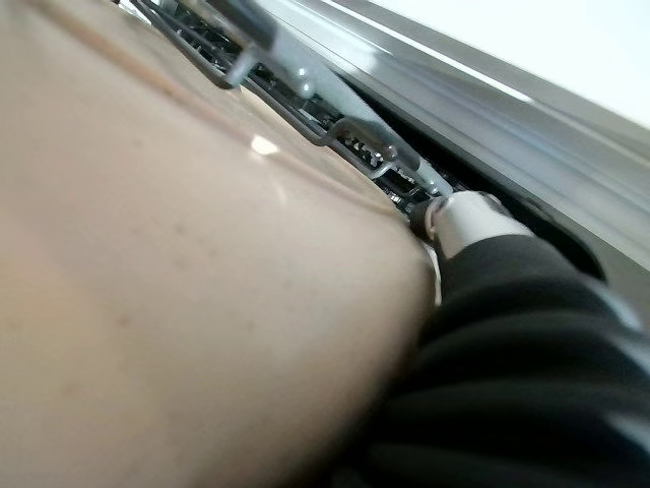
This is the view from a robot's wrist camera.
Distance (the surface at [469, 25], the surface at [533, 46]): 3 cm
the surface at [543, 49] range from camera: 12 cm
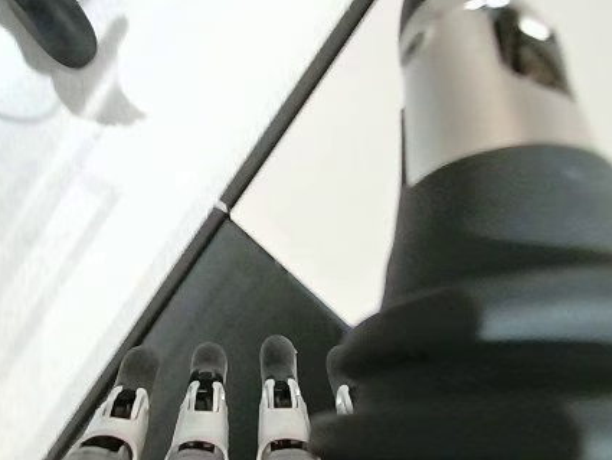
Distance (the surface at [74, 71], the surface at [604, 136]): 58 cm
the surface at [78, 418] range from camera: 70 cm
